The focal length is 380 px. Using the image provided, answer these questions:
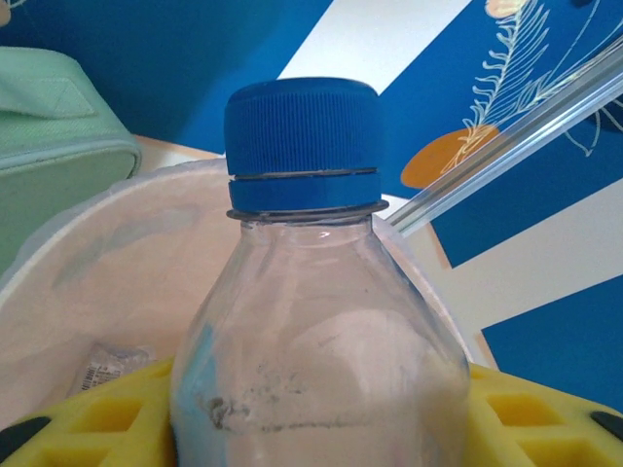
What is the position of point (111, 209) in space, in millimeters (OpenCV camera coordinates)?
(-82, -10, 156)

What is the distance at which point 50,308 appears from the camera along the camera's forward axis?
0.162 metres

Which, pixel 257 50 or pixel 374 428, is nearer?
pixel 374 428

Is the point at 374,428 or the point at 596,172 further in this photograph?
the point at 596,172

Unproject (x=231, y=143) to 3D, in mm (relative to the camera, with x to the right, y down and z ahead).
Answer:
(-17, -19, 81)

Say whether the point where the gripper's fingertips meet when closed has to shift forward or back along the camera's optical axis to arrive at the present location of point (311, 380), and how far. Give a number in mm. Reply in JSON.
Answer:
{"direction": "back", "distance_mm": 29}

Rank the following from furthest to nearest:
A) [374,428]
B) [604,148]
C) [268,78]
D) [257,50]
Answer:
[604,148]
[268,78]
[257,50]
[374,428]

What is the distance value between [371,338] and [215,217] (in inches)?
7.10

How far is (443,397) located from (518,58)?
1.644ft

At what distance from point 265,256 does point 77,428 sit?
4.3 cm

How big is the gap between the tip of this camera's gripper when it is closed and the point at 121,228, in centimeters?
12.6

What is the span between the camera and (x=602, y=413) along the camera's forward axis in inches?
2.47

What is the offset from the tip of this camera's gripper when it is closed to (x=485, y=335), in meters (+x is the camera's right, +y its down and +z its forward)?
(0.279, 0.131, 0.522)

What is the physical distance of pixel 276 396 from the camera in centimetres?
6.3

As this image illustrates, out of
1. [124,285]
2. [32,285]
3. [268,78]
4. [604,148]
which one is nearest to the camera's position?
[32,285]

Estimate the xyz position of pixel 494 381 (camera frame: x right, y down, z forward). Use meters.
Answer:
(0.036, 0.029, 0.074)

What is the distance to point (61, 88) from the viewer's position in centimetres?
25.5

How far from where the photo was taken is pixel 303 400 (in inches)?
2.46

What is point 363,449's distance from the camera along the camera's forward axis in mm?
62

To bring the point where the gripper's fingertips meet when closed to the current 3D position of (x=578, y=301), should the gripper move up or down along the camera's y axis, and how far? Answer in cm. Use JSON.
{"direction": "down", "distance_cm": 6.0}

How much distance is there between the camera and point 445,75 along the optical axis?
443 millimetres

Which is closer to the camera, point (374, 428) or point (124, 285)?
point (374, 428)

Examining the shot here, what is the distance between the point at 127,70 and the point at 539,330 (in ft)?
2.017

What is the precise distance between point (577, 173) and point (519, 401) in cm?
58.9

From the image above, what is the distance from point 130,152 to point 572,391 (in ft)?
2.006

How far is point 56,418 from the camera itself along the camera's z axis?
0.209 ft

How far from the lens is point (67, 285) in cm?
16.8
